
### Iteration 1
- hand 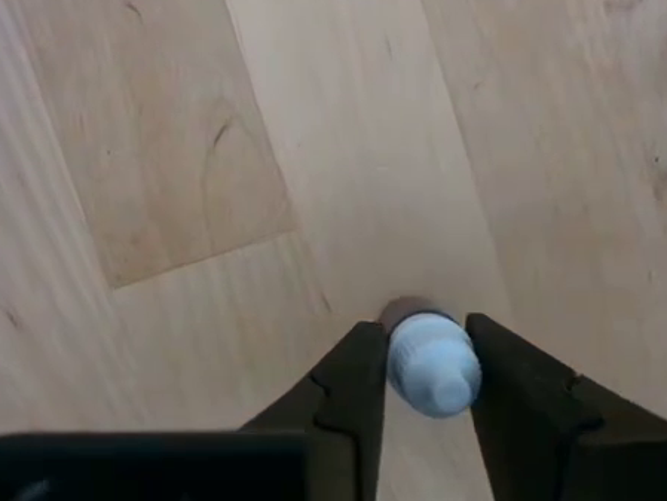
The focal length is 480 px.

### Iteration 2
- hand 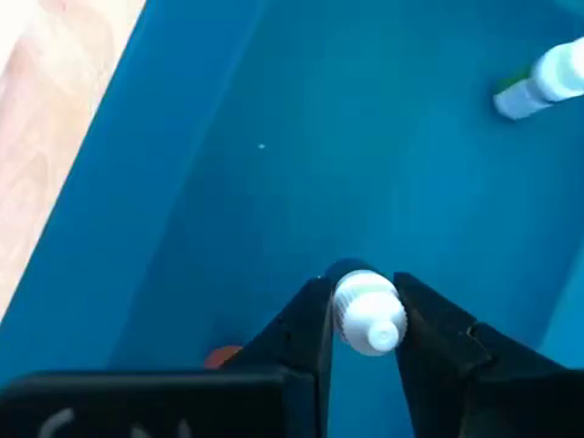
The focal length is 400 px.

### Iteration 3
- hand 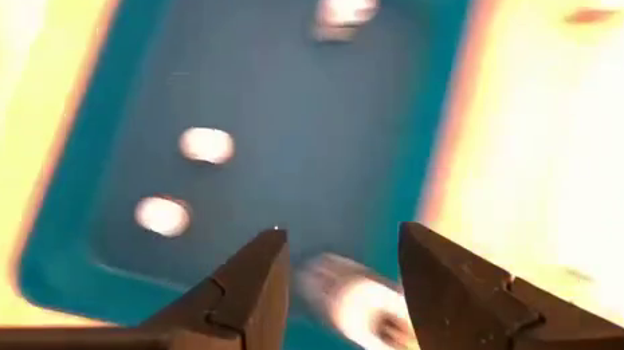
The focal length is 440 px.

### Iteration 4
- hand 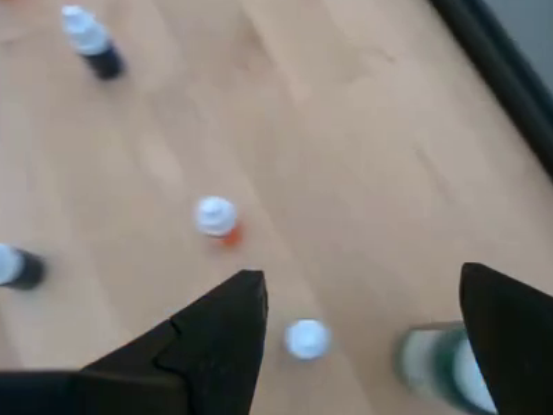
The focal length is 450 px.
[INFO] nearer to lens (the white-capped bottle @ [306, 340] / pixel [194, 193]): The white-capped bottle @ [306, 340]
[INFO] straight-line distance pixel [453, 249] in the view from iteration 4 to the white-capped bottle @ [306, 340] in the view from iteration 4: 0.103 meters
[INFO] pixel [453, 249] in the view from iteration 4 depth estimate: 0.239 meters
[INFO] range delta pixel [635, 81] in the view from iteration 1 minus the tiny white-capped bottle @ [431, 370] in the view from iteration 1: 0.038 meters
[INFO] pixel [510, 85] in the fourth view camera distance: 0.252 meters
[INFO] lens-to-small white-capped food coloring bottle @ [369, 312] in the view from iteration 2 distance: 0.082 meters
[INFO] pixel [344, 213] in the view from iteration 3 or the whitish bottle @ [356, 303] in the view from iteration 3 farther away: Pixel [344, 213] in the view from iteration 3
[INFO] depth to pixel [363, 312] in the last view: 0.231 meters
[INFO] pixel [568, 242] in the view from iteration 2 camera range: 0.162 meters
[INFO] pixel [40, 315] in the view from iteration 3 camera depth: 0.241 meters
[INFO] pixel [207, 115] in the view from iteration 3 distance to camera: 0.266 meters
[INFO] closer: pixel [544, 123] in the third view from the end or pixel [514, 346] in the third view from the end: Pixel [514, 346] in the third view from the end
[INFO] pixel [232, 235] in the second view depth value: 0.149 meters
